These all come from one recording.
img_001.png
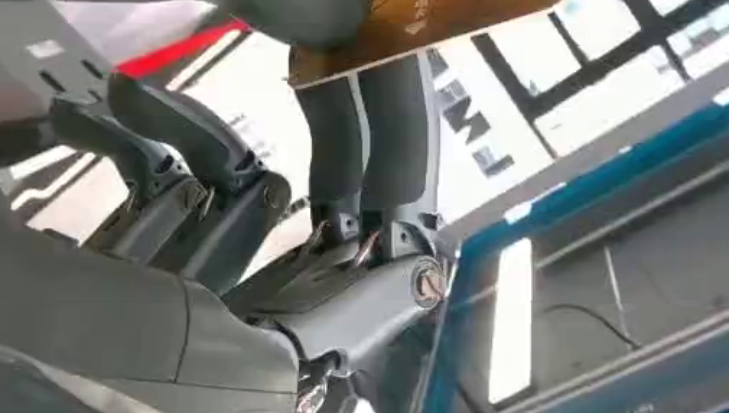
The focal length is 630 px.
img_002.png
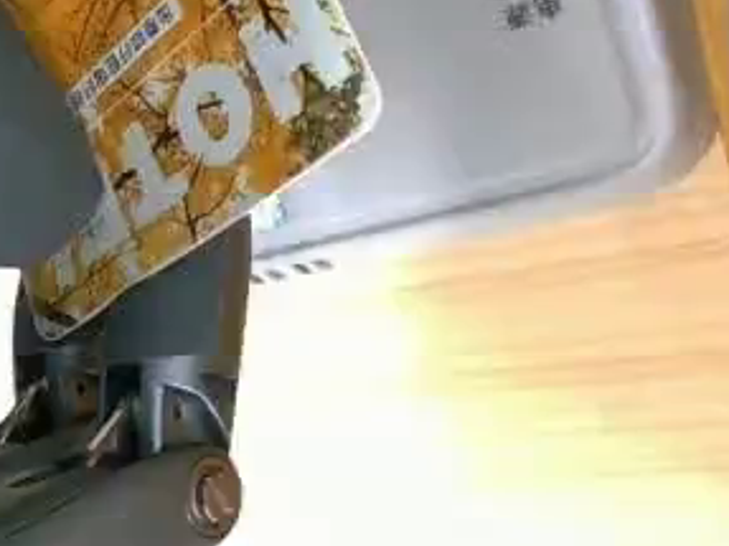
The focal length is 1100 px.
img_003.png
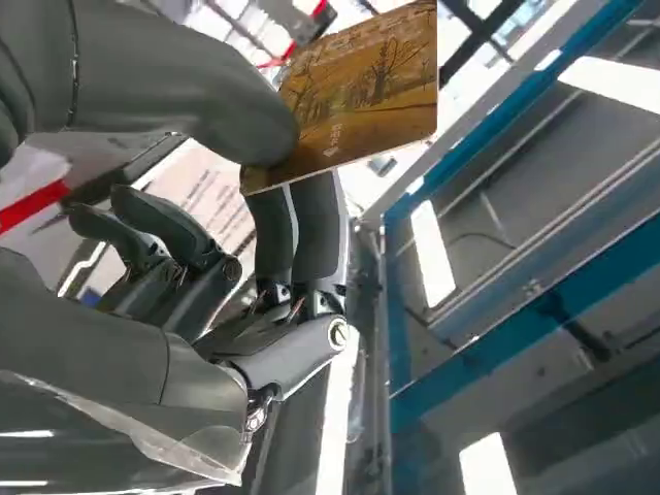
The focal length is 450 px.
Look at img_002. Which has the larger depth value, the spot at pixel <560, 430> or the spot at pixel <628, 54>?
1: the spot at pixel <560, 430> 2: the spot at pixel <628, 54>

1

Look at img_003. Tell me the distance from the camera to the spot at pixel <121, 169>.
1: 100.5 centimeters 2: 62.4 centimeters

1

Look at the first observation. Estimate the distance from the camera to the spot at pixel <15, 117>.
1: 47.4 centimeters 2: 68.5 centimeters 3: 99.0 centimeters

3

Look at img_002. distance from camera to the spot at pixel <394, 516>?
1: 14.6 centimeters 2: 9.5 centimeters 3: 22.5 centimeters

3

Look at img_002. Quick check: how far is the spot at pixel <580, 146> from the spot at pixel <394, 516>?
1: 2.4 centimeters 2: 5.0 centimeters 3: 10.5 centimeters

3

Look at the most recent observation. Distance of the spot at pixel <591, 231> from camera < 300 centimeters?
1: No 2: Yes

2

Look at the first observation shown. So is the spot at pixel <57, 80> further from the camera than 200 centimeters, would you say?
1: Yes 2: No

2

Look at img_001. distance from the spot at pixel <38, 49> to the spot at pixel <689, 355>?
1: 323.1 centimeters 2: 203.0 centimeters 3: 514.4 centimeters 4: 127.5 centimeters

2

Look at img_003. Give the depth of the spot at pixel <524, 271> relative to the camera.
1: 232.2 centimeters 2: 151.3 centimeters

1

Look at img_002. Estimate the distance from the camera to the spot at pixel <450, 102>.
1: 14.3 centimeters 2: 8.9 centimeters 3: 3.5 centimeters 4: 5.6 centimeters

1

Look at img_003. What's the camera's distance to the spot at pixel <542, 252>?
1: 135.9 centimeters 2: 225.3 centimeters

2

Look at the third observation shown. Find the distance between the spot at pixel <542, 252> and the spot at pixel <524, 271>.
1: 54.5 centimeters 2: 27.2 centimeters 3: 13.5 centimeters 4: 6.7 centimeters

3

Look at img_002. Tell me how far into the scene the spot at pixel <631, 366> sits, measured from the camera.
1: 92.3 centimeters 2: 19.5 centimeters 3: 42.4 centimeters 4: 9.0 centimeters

2

